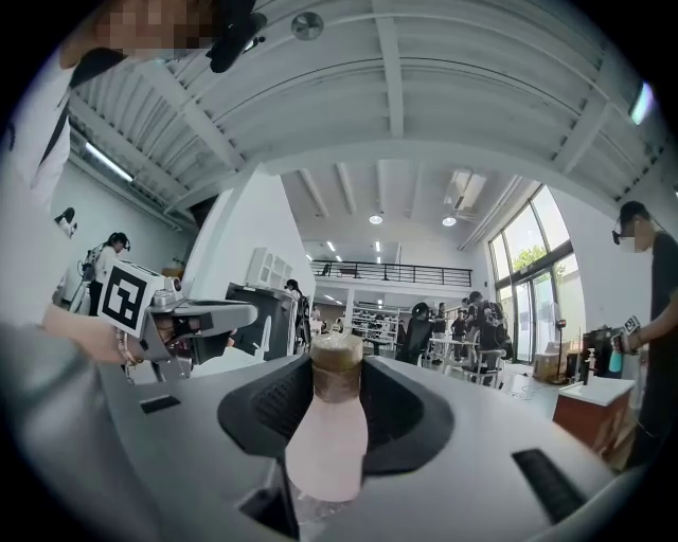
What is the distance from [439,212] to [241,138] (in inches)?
283.14

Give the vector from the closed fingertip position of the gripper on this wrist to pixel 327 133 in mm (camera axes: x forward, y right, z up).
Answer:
(1226, -118, 1498)

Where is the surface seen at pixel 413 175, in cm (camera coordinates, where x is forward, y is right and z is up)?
(476.6, 256.9, 344.9)

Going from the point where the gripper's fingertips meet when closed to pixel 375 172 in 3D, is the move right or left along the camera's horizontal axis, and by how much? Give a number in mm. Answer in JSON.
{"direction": "right", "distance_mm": 1295}

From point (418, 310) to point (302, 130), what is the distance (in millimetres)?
2179

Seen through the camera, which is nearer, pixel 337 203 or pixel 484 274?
pixel 484 274

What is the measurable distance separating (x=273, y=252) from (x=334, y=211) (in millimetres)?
4999

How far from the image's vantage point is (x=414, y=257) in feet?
22.33

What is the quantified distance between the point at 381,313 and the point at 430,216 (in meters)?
4.89

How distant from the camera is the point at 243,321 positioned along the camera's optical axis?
0.18 m

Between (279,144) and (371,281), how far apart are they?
232.48 inches

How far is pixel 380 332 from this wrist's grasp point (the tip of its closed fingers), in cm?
713.3

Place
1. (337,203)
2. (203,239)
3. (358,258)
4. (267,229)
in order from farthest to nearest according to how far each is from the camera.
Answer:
(358,258)
(337,203)
(267,229)
(203,239)

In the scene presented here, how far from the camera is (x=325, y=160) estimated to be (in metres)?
1.41

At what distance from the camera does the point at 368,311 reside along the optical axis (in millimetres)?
6775

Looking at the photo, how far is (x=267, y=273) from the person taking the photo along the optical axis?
9.030 ft

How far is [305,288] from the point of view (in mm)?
4523

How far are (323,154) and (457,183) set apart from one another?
493.4 cm

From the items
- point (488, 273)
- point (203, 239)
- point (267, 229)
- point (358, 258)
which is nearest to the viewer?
point (203, 239)

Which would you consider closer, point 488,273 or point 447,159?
point 447,159

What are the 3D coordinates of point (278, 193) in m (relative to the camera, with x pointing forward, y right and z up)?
(3.066, -1.317, 1.721)

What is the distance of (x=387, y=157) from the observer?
1.28 m

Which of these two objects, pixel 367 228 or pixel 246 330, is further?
pixel 367 228

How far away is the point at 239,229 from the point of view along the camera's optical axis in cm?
138.0

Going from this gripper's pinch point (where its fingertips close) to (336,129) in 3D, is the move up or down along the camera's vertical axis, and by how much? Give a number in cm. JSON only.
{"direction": "up", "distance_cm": 150.1}

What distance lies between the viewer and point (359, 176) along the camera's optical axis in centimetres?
545.0

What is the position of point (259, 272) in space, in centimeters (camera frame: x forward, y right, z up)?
(254.7, -137.6, 2.2)
